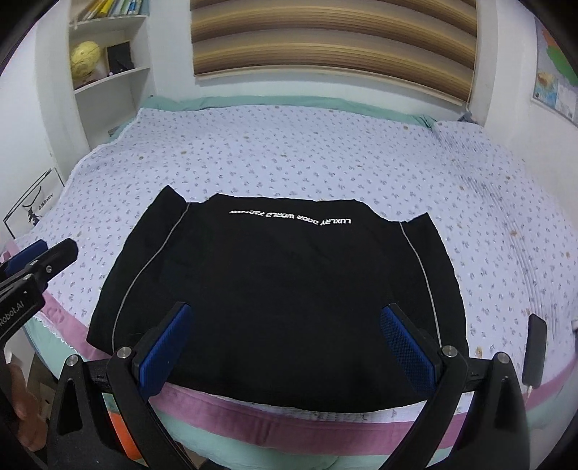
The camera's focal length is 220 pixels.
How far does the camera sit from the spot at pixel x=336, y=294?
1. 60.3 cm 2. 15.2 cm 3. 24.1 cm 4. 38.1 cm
3. 24.1 cm
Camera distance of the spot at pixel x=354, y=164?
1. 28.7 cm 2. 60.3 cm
2. 60.3 cm
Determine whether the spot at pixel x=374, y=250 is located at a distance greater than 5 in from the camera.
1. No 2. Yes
2. Yes
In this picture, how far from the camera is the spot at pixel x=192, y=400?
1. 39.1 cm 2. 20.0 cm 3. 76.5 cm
2. 20.0 cm
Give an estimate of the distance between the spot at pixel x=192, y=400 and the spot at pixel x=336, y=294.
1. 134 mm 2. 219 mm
2. 219 mm
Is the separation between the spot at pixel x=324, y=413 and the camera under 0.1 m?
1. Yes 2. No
2. No
